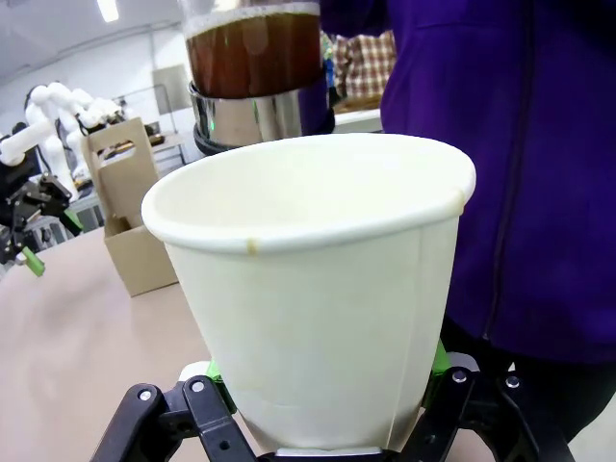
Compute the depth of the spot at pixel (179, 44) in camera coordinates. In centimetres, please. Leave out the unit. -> 539.4
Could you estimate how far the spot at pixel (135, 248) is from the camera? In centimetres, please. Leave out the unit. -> 41.8
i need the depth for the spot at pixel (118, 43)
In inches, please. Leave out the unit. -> 193.0
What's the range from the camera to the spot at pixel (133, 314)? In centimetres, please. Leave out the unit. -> 40.3
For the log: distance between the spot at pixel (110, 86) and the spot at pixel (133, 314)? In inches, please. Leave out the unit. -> 250.8
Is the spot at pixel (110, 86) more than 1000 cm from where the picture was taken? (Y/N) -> N
